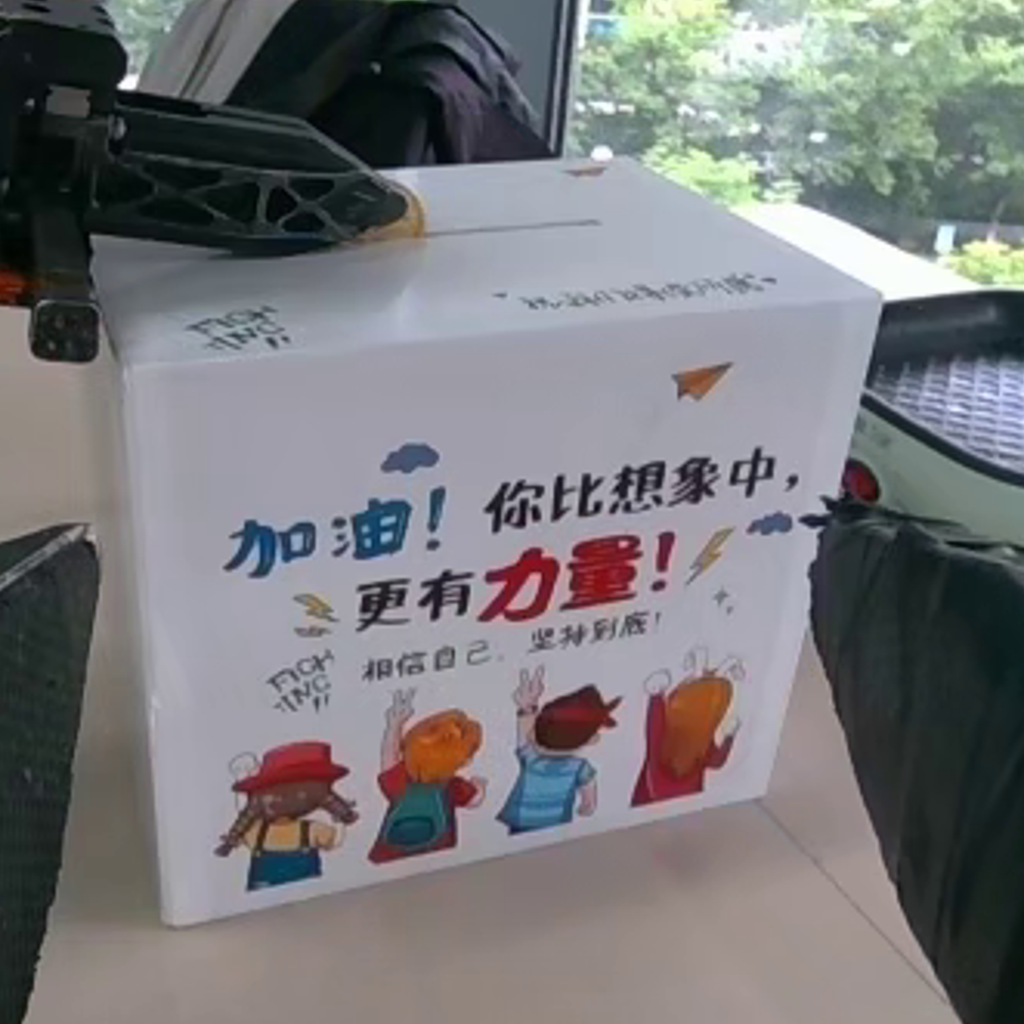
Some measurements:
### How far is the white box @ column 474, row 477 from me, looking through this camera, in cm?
I'd say 25 centimeters.

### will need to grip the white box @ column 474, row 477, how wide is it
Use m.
0.15 meters, roughly.

